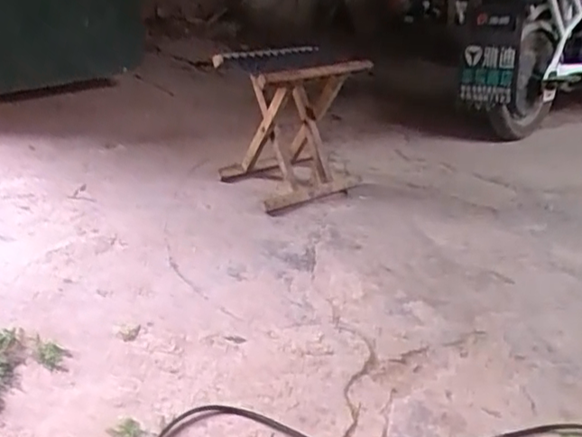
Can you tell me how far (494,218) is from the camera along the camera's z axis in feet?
5.097

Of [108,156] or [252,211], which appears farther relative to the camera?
[108,156]

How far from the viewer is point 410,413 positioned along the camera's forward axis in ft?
3.157

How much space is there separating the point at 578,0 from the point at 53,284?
2.175 meters

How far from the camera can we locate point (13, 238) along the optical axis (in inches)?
55.44

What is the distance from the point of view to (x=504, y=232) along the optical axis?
1.494m

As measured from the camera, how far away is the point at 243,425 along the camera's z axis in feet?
3.025

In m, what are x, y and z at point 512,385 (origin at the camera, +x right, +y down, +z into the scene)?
(0.381, 0.287, 1.057)

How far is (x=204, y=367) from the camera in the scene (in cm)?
102.8

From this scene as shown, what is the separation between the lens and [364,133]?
2.041m

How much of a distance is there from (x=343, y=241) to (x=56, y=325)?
610 millimetres

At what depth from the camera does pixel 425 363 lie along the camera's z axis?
106.7 cm

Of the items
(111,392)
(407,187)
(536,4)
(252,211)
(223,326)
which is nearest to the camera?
(111,392)

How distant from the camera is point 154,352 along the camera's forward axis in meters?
1.050

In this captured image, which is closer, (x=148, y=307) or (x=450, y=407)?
(x=450, y=407)

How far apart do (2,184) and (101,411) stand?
34.49 inches

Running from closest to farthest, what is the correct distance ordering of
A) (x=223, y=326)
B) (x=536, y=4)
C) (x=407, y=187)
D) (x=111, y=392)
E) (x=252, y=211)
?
(x=111, y=392) < (x=223, y=326) < (x=252, y=211) < (x=407, y=187) < (x=536, y=4)

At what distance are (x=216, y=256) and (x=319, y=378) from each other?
41.2 centimetres

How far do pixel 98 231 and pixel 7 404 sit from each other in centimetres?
60.5

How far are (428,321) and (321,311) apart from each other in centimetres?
20.5

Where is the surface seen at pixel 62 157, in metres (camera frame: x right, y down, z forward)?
(-0.639, -0.171, 1.698)

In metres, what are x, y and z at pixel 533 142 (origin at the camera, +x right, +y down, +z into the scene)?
(0.800, -0.251, 2.024)

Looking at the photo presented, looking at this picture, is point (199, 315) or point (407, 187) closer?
point (199, 315)
